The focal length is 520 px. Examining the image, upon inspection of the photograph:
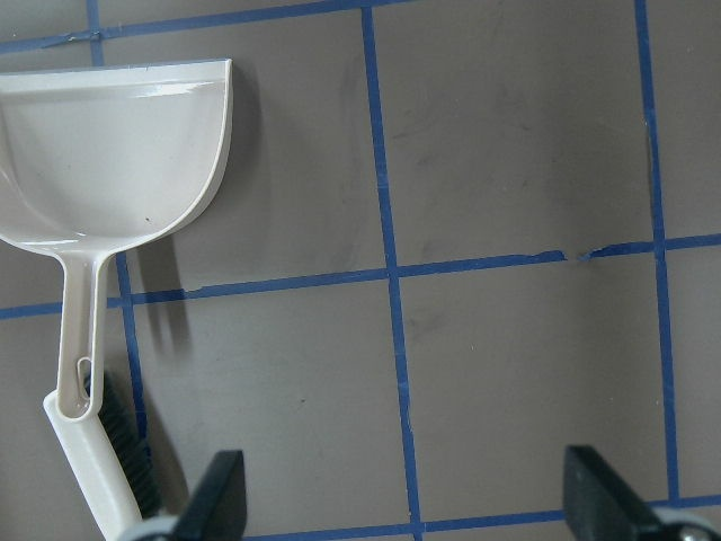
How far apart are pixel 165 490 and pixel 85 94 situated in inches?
14.51

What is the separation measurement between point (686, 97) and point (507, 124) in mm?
156

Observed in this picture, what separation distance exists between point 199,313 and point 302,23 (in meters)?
0.273

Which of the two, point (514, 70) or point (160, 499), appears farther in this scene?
point (160, 499)

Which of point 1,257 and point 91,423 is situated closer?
point 91,423

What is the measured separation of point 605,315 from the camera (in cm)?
46.4

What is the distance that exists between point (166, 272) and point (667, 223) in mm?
449

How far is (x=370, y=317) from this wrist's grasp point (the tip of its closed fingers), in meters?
0.311

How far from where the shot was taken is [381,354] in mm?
472

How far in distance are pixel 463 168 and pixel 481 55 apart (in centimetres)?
9.8

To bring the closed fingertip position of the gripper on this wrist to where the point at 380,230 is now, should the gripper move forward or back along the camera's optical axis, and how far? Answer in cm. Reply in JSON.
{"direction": "forward", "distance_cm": 30.5}

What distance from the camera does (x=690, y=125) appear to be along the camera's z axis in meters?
0.450

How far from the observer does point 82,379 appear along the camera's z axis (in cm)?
42.5

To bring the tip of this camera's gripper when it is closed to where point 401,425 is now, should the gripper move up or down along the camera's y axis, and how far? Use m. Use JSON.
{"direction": "down", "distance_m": 0.085}

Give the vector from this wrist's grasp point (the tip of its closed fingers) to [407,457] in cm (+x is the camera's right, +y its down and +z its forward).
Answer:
(2.6, 11.5, 31.9)

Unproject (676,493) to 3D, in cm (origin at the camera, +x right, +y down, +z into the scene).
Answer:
(28.3, 20.7, 47.4)

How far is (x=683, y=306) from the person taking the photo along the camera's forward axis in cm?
46.2

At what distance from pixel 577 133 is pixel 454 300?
0.180 m

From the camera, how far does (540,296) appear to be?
46.5 cm

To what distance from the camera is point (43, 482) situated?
19.31 inches

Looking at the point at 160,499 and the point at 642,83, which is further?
the point at 160,499

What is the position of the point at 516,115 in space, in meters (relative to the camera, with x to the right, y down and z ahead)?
(0.130, -0.132, 0.453)

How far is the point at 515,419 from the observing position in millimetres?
474

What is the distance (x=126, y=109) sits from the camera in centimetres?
45.8

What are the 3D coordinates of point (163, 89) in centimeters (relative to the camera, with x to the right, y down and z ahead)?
(-17.8, -15.5, 45.5)
